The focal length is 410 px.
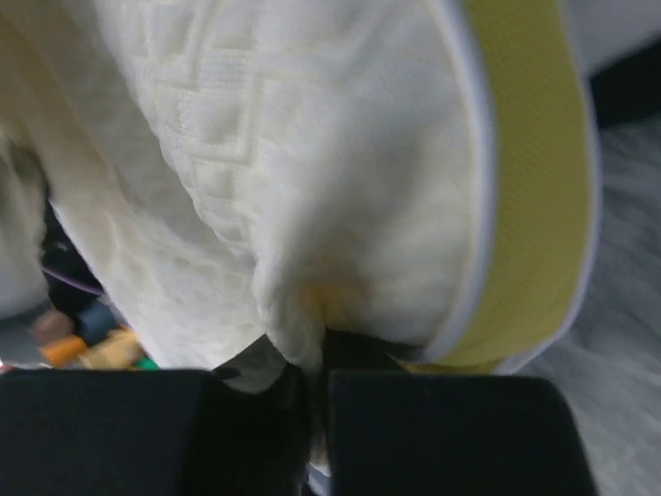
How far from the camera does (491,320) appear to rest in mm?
90

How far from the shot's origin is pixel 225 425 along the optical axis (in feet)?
0.13

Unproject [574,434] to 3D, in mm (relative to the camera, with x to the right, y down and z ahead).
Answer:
(18, 15, 31)

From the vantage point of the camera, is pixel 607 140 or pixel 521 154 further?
pixel 607 140

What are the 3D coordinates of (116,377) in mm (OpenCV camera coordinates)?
(-19, 11, 34)

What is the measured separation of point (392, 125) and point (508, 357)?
0.06m

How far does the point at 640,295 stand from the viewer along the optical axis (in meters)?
0.12

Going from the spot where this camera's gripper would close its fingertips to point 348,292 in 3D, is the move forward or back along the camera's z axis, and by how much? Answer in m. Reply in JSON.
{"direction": "back", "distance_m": 0.048}

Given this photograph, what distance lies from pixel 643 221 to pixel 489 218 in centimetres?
5.4

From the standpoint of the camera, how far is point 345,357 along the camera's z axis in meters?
0.08

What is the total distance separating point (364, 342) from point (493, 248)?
3.5 cm

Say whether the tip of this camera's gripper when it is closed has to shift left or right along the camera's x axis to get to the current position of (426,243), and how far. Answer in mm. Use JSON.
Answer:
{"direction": "right", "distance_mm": 24}

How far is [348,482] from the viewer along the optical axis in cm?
2.9

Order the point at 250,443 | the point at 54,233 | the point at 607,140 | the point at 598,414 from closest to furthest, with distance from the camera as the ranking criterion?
the point at 250,443 < the point at 607,140 < the point at 598,414 < the point at 54,233

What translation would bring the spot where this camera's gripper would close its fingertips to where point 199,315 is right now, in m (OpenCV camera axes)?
(-0.062, 0.015, 0.048)

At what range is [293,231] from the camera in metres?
0.10

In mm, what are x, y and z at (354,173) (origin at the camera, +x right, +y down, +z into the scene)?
(4, -16, 91)

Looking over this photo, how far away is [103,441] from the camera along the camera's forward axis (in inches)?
1.20

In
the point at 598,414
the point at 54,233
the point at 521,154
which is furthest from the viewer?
the point at 54,233

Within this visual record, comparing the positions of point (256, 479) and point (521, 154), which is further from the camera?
point (521, 154)

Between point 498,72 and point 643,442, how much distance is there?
0.465ft

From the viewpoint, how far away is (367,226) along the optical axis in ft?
0.31

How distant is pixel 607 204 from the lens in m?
0.11

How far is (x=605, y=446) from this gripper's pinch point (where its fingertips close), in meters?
0.12

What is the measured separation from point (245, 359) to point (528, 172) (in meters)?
0.07
